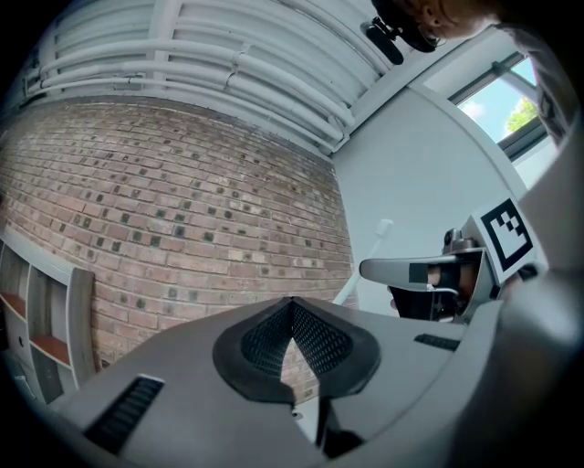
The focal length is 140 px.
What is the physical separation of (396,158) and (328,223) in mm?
723

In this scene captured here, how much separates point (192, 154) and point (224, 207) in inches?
14.24

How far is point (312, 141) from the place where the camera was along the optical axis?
119.9cm

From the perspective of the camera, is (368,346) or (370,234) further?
(370,234)

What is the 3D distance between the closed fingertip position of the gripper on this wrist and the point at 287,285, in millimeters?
540

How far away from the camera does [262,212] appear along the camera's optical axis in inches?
26.62

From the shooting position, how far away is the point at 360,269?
148 mm

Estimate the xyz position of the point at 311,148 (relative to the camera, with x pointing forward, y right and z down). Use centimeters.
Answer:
(119.4, 20.6, -81.8)

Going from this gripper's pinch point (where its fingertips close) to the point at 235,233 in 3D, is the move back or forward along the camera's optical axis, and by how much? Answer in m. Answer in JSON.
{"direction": "forward", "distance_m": 0.459}

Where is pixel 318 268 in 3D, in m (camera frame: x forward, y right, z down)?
(0.749, 0.161, 0.195)

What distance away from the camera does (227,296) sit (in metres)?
0.469

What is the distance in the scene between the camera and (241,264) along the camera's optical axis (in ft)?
1.768

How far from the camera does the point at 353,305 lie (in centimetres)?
79.7

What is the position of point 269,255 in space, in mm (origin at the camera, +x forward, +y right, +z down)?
(620, -94, 101)

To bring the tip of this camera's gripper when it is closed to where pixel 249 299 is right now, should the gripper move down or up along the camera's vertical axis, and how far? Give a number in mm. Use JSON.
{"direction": "down", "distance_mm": 210}

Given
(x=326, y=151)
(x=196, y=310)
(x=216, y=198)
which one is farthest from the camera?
(x=326, y=151)

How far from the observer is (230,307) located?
45.9 centimetres

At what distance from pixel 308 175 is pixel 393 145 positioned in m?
0.733

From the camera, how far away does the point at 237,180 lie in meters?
0.660

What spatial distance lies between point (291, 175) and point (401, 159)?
2.682 feet

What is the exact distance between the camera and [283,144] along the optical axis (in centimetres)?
98.5

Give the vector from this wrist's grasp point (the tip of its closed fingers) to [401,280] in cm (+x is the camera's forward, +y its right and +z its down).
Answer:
(-0.3, 9.8, -0.9)

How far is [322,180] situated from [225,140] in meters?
0.777

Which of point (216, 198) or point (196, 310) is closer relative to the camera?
point (196, 310)

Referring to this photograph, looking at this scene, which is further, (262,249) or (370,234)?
(370,234)

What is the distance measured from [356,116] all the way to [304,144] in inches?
22.05

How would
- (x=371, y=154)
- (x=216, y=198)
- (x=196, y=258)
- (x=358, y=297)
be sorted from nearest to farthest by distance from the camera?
1. (x=196, y=258)
2. (x=216, y=198)
3. (x=358, y=297)
4. (x=371, y=154)
